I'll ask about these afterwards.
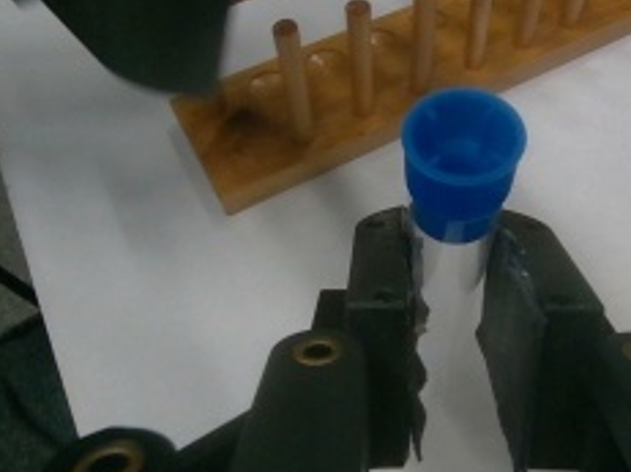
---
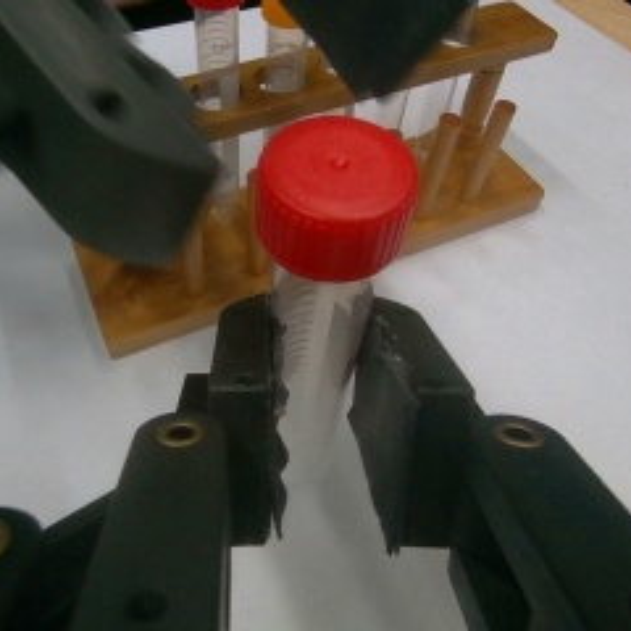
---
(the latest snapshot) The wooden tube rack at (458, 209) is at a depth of twenty-nine centimetres.
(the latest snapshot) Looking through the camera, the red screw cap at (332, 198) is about six centimetres away.
